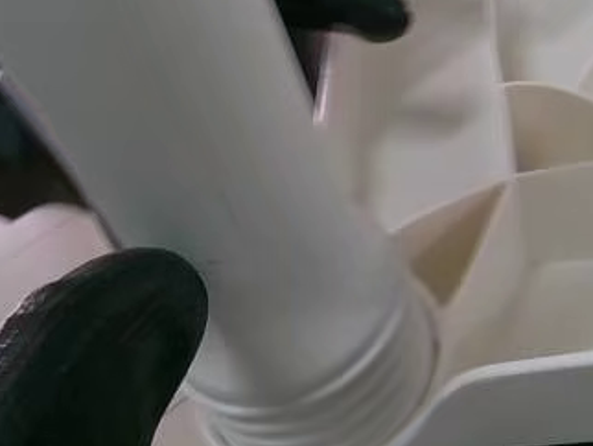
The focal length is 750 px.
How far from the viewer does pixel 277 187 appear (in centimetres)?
10.6

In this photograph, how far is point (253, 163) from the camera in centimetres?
10.1

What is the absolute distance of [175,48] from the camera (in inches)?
3.50

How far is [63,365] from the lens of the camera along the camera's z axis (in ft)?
0.234

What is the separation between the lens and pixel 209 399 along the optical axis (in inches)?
5.04

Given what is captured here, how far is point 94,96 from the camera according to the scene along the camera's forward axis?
91mm

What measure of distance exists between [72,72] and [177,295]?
0.029 m

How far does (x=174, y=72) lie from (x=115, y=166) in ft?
0.052

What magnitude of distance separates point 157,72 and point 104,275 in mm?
25

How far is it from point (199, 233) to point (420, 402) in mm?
62

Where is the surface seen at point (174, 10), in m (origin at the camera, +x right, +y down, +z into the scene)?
(-0.014, -0.025, 0.087)

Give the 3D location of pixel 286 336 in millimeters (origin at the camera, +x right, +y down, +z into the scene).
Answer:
(-1, 17, 118)

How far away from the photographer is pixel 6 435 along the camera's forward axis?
0.065m

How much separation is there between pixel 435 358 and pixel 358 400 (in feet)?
0.081

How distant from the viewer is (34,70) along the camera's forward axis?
0.090 meters

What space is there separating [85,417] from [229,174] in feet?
0.130

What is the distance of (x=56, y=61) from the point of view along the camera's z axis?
0.088m

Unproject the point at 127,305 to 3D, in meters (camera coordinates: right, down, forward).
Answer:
(-0.018, 0.009, 0.081)
